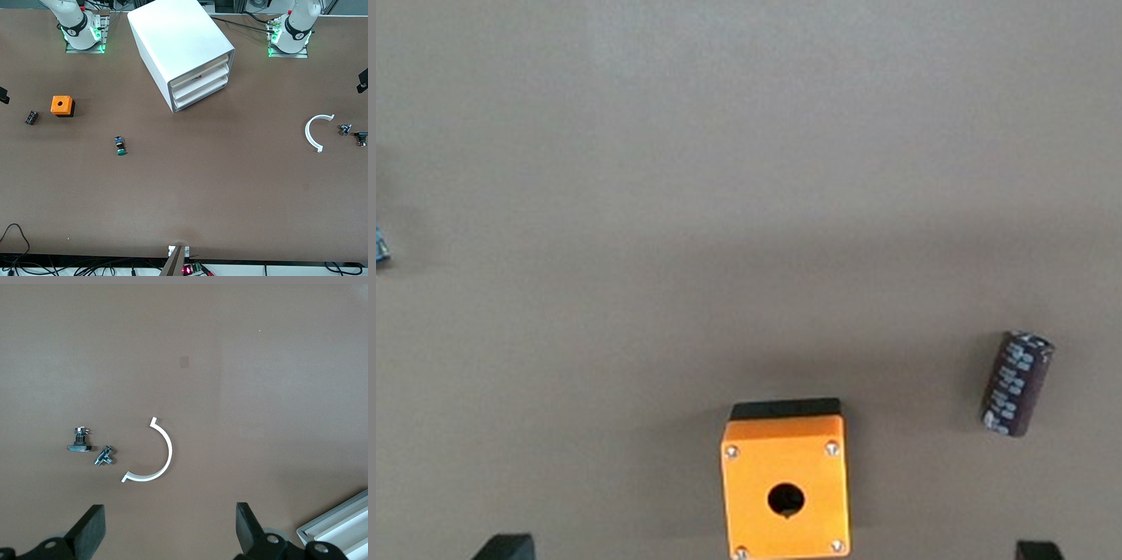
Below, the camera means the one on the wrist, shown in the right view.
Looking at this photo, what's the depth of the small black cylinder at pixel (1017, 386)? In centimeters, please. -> around 49.5 cm
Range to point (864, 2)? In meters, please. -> around 0.479 m
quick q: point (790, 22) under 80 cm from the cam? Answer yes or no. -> yes
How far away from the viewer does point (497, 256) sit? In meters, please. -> around 0.534 m
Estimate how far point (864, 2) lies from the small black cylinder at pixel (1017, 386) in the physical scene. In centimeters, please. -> around 25.3 cm
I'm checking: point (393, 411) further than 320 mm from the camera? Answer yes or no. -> yes
